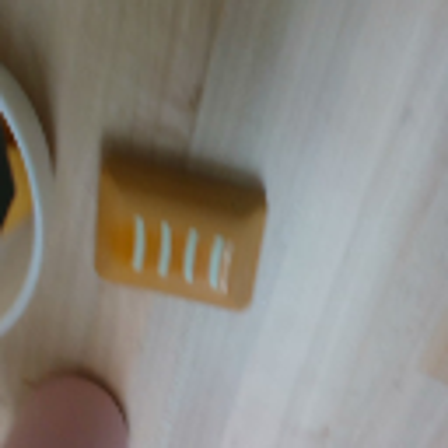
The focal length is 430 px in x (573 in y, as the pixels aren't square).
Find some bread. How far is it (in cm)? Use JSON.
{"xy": [180, 229], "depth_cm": 22.6}
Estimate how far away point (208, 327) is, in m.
0.272
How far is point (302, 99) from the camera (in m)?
0.227
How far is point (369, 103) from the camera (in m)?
0.225
